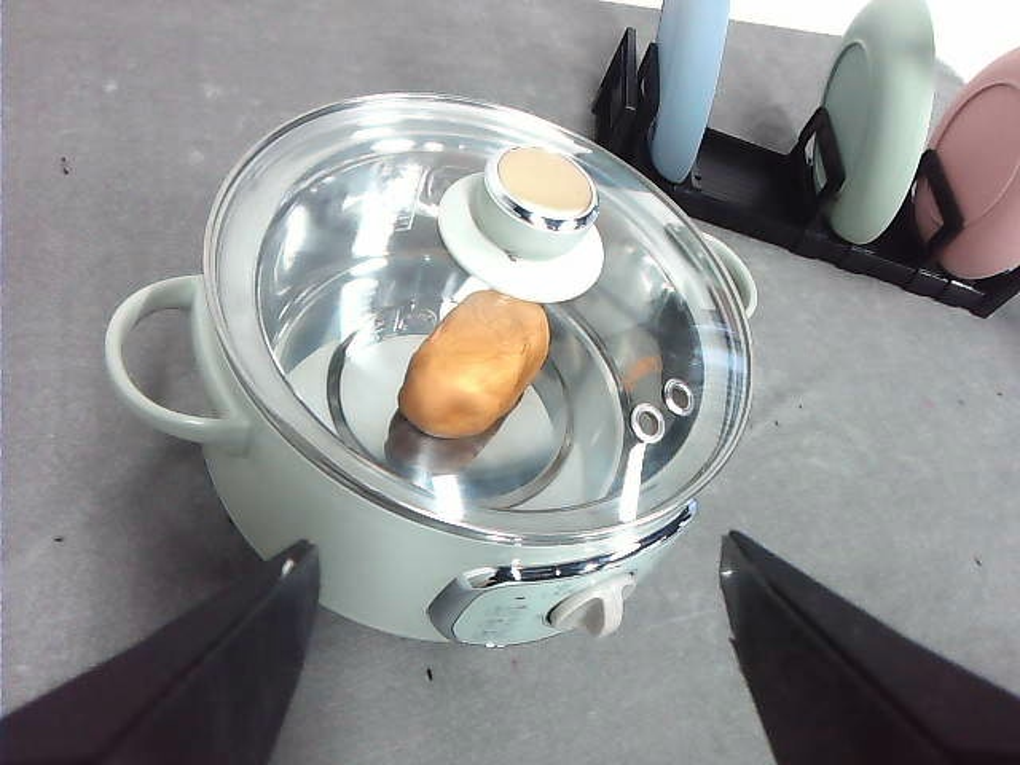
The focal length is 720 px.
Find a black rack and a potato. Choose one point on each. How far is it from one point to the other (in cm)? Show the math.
Black rack: at (753, 190), depth ≈ 67.2 cm
Potato: at (472, 367), depth ≈ 33.4 cm
Gap across the image ≈ 28.8 cm
Depth gap = 67.2 - 33.4 = 33.8 cm
Total distance = √(gap across the image² + depth gap²) = √(28.8² + 33.8²) = 44.4 cm
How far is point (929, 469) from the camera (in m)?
0.545
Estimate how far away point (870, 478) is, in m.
0.521
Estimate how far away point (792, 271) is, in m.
0.636
